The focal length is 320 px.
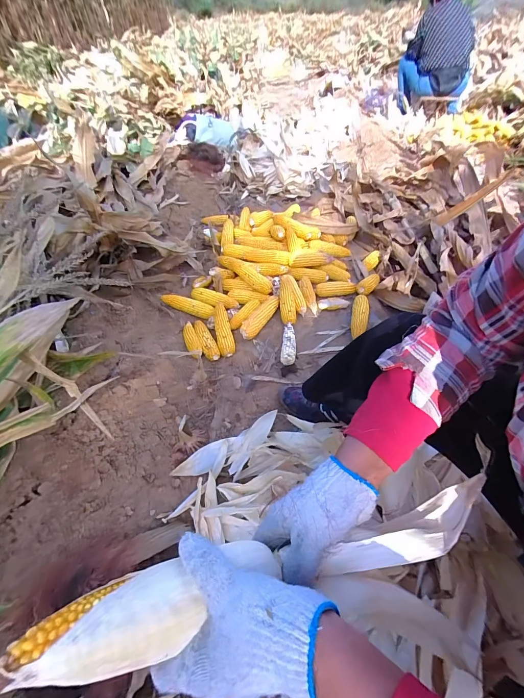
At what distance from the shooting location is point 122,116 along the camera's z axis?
2169mm

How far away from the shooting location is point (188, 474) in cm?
74.9

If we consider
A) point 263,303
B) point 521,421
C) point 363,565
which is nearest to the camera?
point 521,421

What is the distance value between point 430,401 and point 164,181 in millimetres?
1703

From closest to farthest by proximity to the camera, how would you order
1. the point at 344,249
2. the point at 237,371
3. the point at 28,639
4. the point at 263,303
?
the point at 28,639 < the point at 237,371 < the point at 263,303 < the point at 344,249

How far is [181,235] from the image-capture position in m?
1.529

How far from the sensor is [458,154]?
118.1 cm

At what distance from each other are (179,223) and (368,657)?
1687 mm

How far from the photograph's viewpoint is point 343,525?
284mm

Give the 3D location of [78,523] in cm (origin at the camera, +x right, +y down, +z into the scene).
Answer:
(-37.3, 35.6, 65.0)

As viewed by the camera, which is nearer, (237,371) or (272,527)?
(272,527)

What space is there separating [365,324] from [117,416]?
775 millimetres

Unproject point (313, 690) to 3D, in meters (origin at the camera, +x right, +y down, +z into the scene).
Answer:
(0.031, 0.201, 0.188)

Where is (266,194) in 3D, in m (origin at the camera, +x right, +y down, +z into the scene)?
(0.024, -0.872, 1.796)

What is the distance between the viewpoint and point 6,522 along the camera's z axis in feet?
1.988

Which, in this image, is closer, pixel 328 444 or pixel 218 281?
pixel 328 444

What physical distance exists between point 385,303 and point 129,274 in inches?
35.61

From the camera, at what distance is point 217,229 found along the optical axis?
4.551ft

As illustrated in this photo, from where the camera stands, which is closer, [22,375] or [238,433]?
[22,375]

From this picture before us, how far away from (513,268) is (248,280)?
0.947 m

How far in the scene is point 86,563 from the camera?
1.912ft

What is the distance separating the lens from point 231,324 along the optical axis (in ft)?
3.529

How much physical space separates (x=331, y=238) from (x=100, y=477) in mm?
1222
